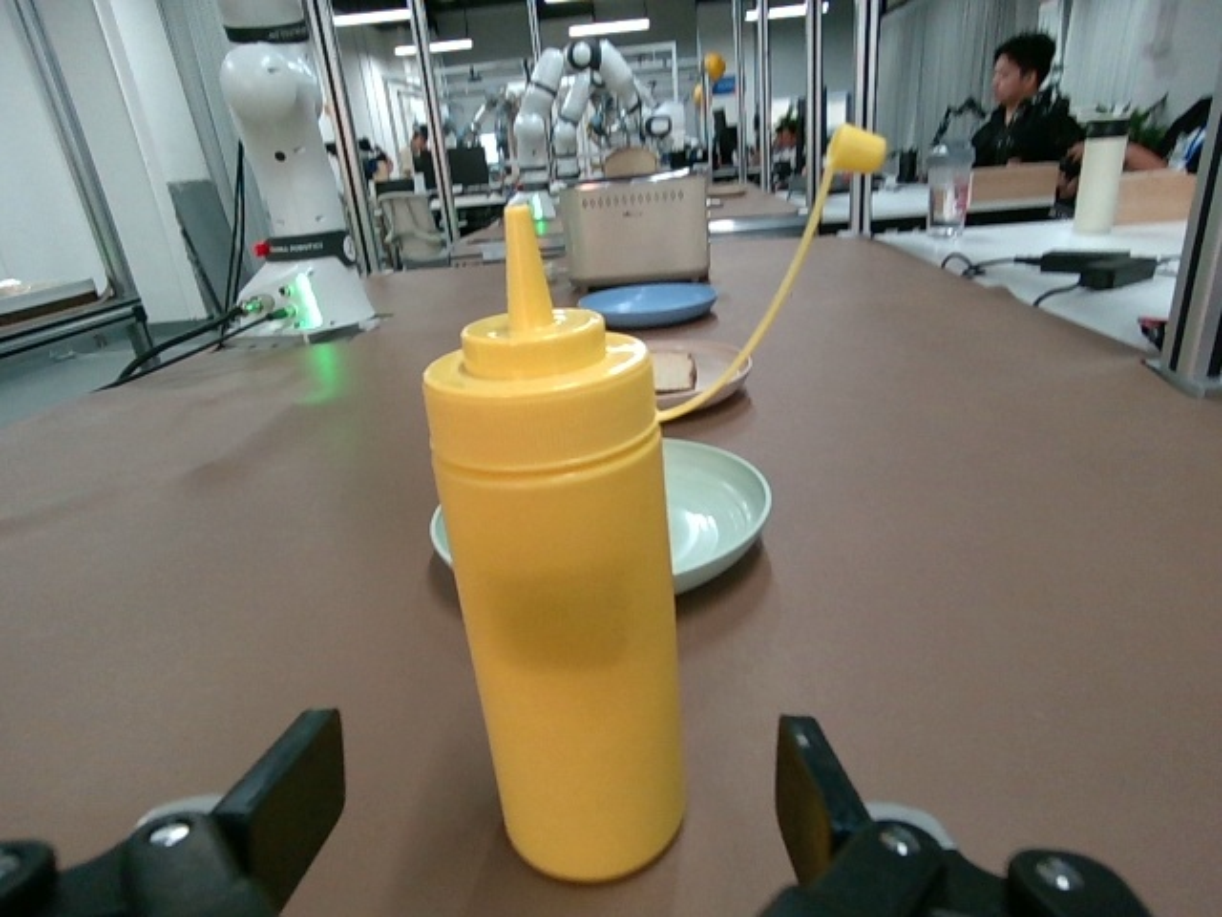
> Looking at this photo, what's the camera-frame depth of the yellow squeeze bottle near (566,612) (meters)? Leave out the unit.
0.192
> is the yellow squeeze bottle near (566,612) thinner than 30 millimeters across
No.
